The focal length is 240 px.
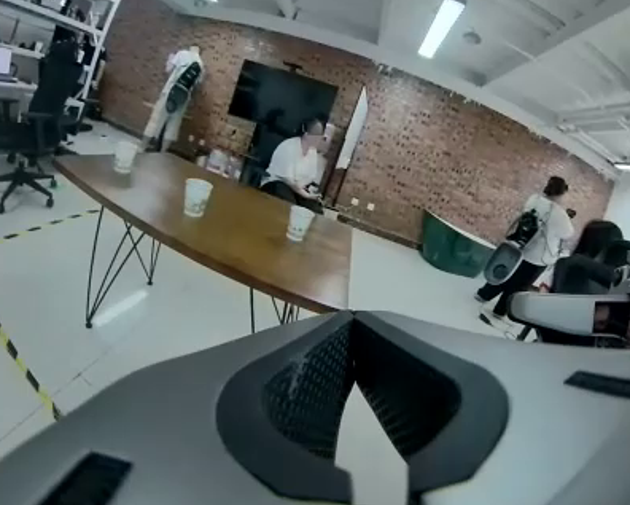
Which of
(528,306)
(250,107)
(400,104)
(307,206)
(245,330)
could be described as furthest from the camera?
(400,104)

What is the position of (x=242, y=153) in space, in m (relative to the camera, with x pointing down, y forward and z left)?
(-1.290, 3.050, 1.019)

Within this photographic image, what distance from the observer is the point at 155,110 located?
267.8 centimetres

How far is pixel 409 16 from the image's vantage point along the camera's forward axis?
179.5 cm

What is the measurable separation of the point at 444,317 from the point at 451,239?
126.8cm

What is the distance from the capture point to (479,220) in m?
3.222

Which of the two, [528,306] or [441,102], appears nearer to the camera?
[528,306]

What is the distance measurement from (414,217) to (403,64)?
230.6 centimetres

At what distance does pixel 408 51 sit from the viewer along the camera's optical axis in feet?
8.038

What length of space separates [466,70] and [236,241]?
3943 mm

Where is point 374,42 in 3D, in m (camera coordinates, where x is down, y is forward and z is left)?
(-2.965, 2.493, -0.784)

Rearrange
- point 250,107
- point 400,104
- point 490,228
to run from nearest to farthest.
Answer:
point 250,107, point 400,104, point 490,228

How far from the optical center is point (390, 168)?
316.2 centimetres

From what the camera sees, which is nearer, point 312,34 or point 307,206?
point 307,206

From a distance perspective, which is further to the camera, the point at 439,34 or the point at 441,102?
the point at 441,102

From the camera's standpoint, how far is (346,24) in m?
2.456

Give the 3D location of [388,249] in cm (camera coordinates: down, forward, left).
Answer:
(-1.9, 321.7, -100.0)

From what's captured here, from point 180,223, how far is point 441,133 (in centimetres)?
350.7

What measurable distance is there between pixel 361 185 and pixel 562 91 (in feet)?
10.537

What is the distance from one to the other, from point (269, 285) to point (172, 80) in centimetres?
355.5

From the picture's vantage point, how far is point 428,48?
1.799m

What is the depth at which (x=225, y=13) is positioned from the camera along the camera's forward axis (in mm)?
2602

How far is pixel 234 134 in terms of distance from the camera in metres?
2.973
